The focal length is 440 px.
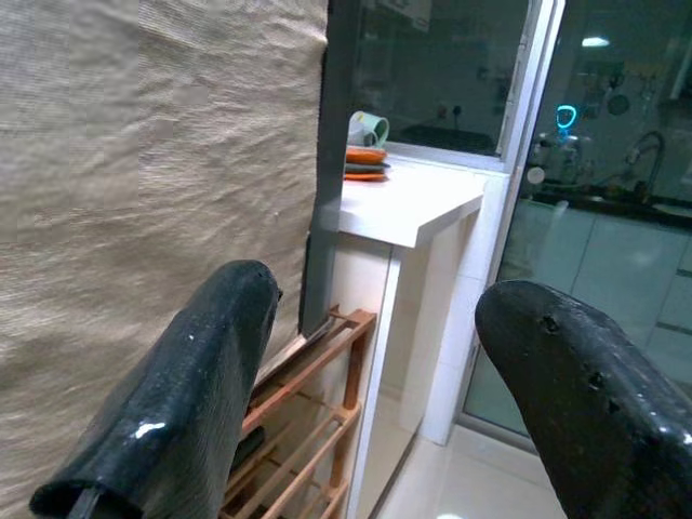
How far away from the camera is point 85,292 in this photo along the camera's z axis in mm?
260

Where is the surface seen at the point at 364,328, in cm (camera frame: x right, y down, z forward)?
(3.4, 11.5, 65.9)

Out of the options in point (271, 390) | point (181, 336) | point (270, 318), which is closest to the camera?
point (181, 336)

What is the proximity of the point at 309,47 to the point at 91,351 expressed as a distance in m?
0.306

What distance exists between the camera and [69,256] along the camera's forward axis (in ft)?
0.809

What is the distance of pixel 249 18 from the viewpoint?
320 millimetres

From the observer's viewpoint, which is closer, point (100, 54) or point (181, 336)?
point (181, 336)

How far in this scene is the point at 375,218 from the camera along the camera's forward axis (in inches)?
25.07

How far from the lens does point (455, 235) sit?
36.83 inches

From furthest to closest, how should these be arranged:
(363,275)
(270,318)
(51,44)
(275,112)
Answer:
(363,275)
(275,112)
(51,44)
(270,318)

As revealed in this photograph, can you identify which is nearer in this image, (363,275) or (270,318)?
(270,318)

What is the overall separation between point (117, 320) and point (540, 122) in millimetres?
1127

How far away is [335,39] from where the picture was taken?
0.426m

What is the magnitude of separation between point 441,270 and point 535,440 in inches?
33.32

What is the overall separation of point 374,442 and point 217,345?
0.810 meters

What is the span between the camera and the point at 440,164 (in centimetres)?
100.4

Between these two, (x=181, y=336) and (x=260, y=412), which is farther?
(x=260, y=412)

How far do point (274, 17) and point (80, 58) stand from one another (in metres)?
0.166

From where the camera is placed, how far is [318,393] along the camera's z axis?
0.694 meters

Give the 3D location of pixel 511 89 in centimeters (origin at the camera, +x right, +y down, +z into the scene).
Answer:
(37.5, -36.1, 94.9)

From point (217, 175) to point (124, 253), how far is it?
9.0cm

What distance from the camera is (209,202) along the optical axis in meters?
0.325

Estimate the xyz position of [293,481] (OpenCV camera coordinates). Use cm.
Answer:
(-6.6, 31.3, 58.8)
